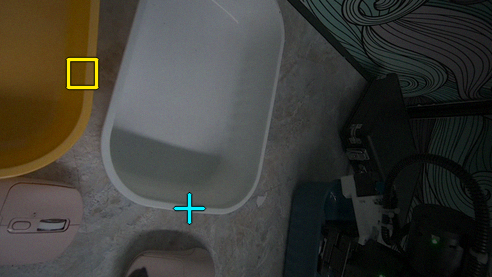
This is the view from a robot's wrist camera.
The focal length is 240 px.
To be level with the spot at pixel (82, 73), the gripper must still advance 11.0 cm.
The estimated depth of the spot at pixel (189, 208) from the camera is 21.9 cm.
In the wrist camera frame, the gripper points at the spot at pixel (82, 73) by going up.
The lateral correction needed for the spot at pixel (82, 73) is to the left.
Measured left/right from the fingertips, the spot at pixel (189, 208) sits 5.0 cm left.
